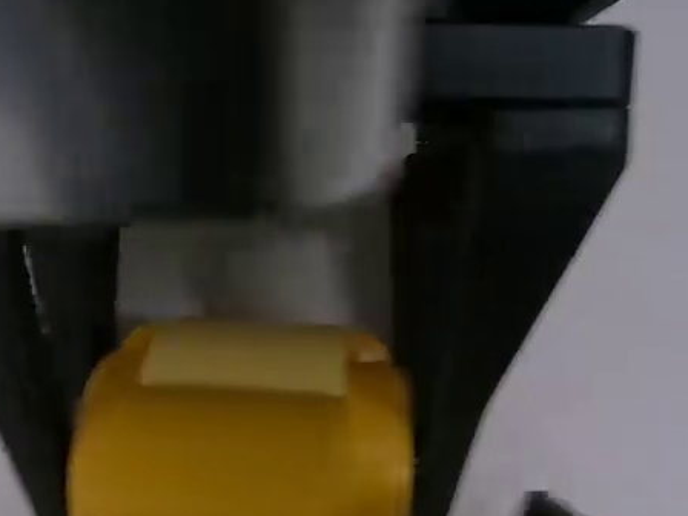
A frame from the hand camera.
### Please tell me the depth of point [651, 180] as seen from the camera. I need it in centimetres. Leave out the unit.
15

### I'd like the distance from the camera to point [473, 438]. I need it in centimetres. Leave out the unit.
9

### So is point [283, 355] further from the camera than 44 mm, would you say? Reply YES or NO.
YES.

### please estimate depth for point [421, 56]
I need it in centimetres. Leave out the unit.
7

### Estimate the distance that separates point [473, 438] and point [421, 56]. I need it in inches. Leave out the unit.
2

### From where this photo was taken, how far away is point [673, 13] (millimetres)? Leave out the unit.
170

